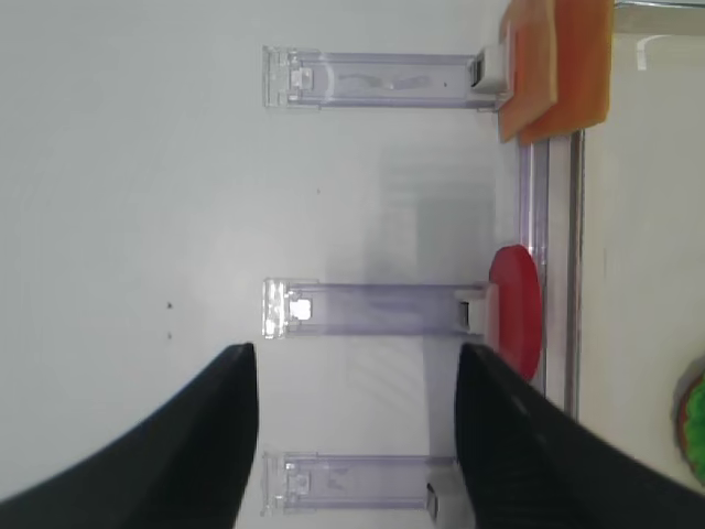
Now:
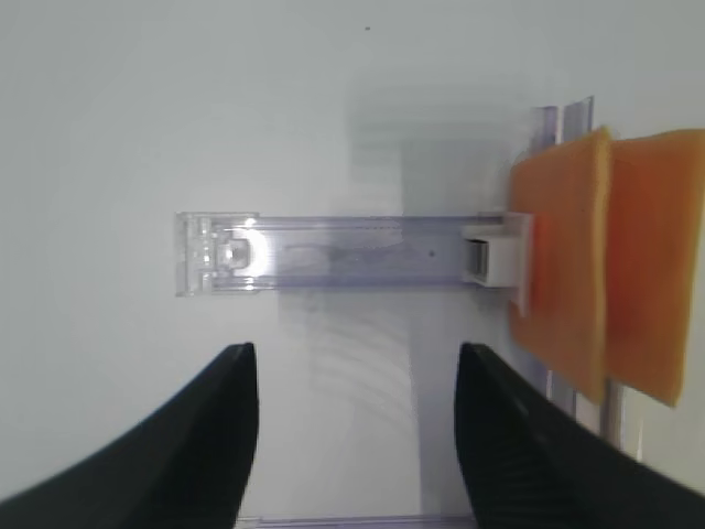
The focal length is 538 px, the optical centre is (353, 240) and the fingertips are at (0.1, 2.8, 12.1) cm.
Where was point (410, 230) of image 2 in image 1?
[430, 67]
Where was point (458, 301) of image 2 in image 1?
[464, 122]
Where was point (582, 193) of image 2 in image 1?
out of view
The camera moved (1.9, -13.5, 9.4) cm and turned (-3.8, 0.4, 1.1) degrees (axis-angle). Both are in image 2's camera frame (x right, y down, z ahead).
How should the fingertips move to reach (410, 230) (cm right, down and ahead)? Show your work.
Match in image 1: (430, 67)
Lens distortion: small
With the camera's turn undone = (430, 67) rotated by (3.8, -0.4, -1.1) degrees = (424, 25)
Parallax in y = 25 − 230 = -205 px
Pixels from centre = 25 − 240 = -215 px
Depth = (focal length × move down − pixels from centre × move ahead) ÷ parallax = (538 × (-13.5) − (-215) × 9.4) ÷ (-205) = (-7263 − (-2021)) ÷ (-205) = -5242 ÷ (-205) = 25.6 cm
Right of the camera = (x − centre x) × depth ÷ focal length = (410 − 353) × 25.6 ÷ 538 = 2.7 cm
Down from the camera = (y − centre y) × depth ÷ focal length = (230 − 240) × 25.6 ÷ 538 = -0.5 cm
From the fingertips = (right, down, depth) − fingertips = (2.7, -0.5, 25.6) − (0.1, 2.8, 12.1) = (2.6, -3.3, 13.5) cm
Between the fingers? no
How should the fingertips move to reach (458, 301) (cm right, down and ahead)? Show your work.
Match in image 1: (464, 122)
Lens distortion: small
With the camera's turn undone = (464, 122) rotated by (3.8, -0.4, -1.1) degrees = (459, 82)
Parallax in y = 82 − 301 = -219 px
Pixels from centre = 82 − 240 = -158 px
Depth = (focal length × move down − pixels from centre × move ahead) ÷ parallax = (538 × (-13.5) − (-158) × 9.4) ÷ (-219) = (-7263 − (-1485.2)) ÷ (-219) = -5777.8 ÷ (-219) = 26.4 cm
Right of the camera = (x − centre x) × depth ÷ focal length = (458 − 353) × 26.4 ÷ 538 = 5.2 cm
Down from the camera = (y − centre y) × depth ÷ focal length = (301 − 240) × 26.4 ÷ 538 = 3.0 cm
From the fingertips = (right, down, depth) − fingertips = (5.2, 3.0, 26.4) − (0.1, 2.8, 12.1) = (5.1, 0.2, 14.3) cm
Between the fingers? no
